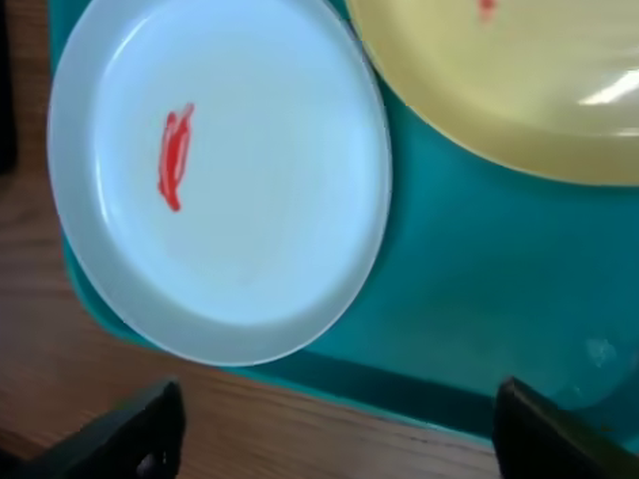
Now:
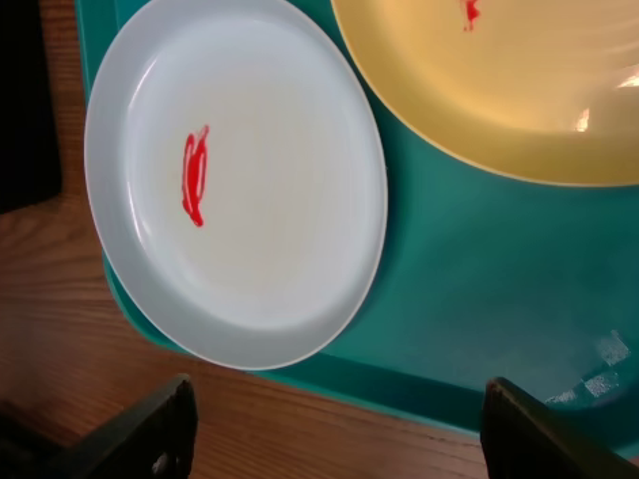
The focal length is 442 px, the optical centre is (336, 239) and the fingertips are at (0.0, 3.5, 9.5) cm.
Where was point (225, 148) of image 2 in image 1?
[211, 129]
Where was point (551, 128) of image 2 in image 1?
[555, 123]
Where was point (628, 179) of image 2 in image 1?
[634, 177]
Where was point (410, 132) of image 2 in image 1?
[413, 120]
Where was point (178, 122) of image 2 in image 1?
[157, 98]
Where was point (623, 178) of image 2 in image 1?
[628, 176]
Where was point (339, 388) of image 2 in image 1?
[321, 386]
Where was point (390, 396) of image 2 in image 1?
[373, 395]
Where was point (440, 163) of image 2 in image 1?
[443, 153]
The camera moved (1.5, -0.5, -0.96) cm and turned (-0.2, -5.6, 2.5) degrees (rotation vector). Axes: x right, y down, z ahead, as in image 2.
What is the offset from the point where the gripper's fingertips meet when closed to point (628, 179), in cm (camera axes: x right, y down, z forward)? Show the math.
Match in image 1: (634, 177)
Lens distortion: small
With the camera's turn undone = (634, 177) rotated by (0.2, 5.6, -2.5) degrees = (698, 156)
Shift in x = 698 - 628 = 70 px
Pixels from centre = 698 - 336 = 362 px
Depth = (focal length × move right - pixels from centre × move ahead) / shift = (442 × 1.5 - 362 × (-0.96)) / 70 = (663 - (-347.52)) / 70 = 1010.52 / 70 = 14.4 cm
Right of the camera = (x - centre x) × depth / focal length = (628 - 336) × 14.4 / 442 = 9.5 cm
Down from the camera = (y - centre y) × depth / focal length = (179 - 239) × 14.4 / 442 = -2.0 cm
From the fingertips = (right, down, depth) - fingertips = (9.5, -2.0, 14.4) - (0.0, 3.5, 9.5) = (9.5, -5.5, 4.9) cm
Would closing now pinch that exact spot? no
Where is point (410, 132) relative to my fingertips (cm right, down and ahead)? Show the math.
Match in image 1: (413, 120)
Lens distortion: small
With the camera's turn undone = (413, 120) rotated by (0.2, 5.6, -2.5) degrees = (453, 111)
Shift in x = 453 - 410 = 43 px
Pixels from centre = 453 - 336 = 117 px
Depth = (focal length × move right - pixels from centre × move ahead) / shift = (442 × 1.5 - 117 × (-0.96)) / 43 = (663 - (-112.32)) / 43 = 775.32 / 43 = 18.0 cm
Right of the camera = (x - centre x) × depth / focal length = (410 - 336) × 18.0 / 442 = 3.0 cm
Down from the camera = (y - centre y) × depth / focal length = (132 - 239) × 18.0 / 442 = -4.4 cm
From the fingertips = (right, down, depth) - fingertips = (3.0, -4.4, 18.0) - (0.0, 3.5, 9.5) = (3.0, -7.9, 8.5) cm
Would closing now pinch that exact spot? no
